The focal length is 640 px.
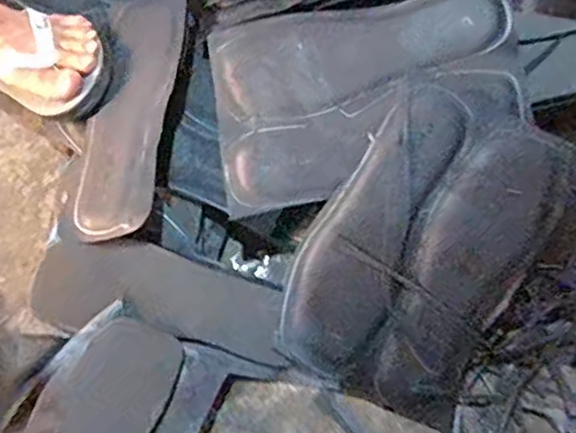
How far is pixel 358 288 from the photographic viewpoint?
22.72 inches

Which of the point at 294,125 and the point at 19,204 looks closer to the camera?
the point at 294,125

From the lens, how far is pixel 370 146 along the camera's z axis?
56.2 centimetres

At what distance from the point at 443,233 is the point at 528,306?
0.112 meters

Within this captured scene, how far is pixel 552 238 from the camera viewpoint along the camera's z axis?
2.020 ft

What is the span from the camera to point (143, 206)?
582 millimetres

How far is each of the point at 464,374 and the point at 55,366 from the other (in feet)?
1.199

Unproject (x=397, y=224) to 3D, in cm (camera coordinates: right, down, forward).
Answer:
(9.8, 0.7, 57.4)

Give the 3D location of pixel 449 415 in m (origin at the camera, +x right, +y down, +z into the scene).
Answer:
(0.147, 0.181, 0.574)

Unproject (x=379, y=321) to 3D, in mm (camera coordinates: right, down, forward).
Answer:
(83, 96, 581)

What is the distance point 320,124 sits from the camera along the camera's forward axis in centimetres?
58.8

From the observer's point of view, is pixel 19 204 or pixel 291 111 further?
pixel 19 204

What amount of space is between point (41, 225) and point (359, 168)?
0.336m

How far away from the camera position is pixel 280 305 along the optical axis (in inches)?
23.19

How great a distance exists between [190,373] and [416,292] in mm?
218

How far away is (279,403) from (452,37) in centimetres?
36.4

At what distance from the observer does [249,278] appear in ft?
1.975

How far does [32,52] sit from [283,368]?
394mm

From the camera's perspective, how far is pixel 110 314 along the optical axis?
1.888 feet

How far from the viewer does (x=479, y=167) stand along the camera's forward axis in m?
0.587
